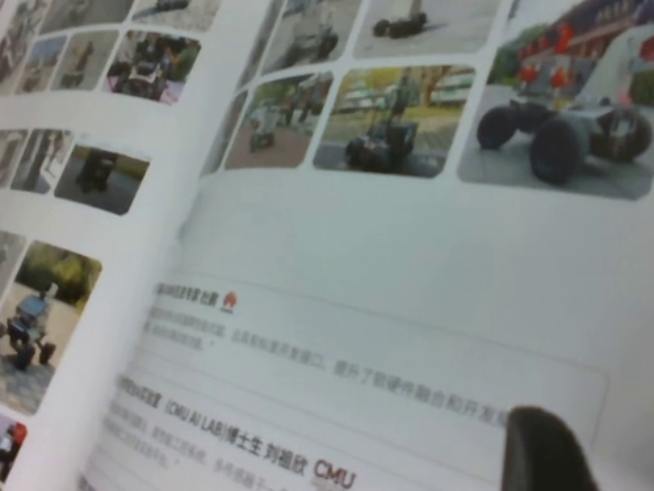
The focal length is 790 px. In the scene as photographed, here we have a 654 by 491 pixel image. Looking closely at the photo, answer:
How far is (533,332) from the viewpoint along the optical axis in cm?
15.0

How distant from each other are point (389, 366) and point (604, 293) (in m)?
0.046

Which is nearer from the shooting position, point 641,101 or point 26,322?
point 641,101

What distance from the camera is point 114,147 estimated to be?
0.299 m

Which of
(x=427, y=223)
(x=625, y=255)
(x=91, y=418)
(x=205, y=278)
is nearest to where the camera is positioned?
(x=625, y=255)

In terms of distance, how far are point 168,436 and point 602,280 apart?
11.4 cm

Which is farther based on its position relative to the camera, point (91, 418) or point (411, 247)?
point (91, 418)

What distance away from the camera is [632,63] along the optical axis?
15.8cm

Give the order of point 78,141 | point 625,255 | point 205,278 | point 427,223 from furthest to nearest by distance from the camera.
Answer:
point 78,141, point 205,278, point 427,223, point 625,255

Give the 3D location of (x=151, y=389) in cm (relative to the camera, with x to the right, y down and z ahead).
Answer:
(-4.8, 3.9, 21.7)

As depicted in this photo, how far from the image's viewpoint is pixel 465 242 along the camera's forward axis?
165 mm

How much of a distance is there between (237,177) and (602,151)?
10.5cm

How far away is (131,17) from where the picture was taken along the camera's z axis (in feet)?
1.042

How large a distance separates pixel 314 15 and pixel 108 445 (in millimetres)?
136

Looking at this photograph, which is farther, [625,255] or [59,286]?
[59,286]

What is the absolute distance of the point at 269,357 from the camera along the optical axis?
0.187 metres

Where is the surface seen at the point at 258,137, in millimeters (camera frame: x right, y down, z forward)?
(-19, -31, 225)

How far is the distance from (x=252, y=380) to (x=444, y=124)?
7.4 cm

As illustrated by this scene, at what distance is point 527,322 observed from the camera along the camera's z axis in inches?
5.95

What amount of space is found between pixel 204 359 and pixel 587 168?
105 mm

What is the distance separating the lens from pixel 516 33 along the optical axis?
0.586ft

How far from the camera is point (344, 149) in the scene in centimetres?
19.7

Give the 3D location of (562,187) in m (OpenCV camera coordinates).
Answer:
(0.046, -0.011, 0.157)
